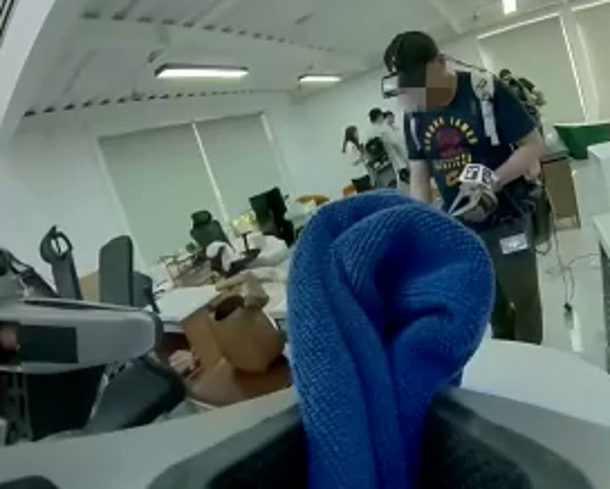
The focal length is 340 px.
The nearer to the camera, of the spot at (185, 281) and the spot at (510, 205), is the spot at (510, 205).
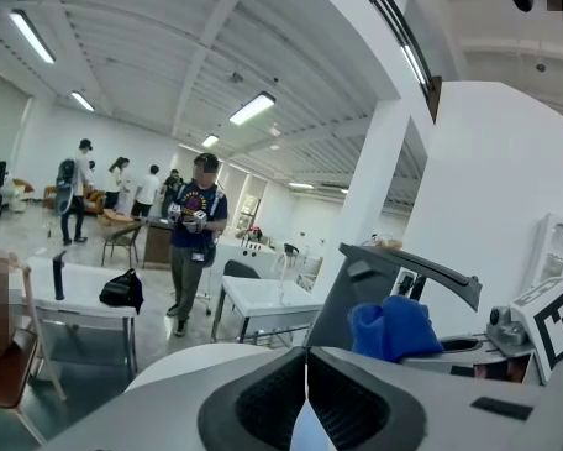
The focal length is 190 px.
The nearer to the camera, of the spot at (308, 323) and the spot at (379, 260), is the spot at (379, 260).
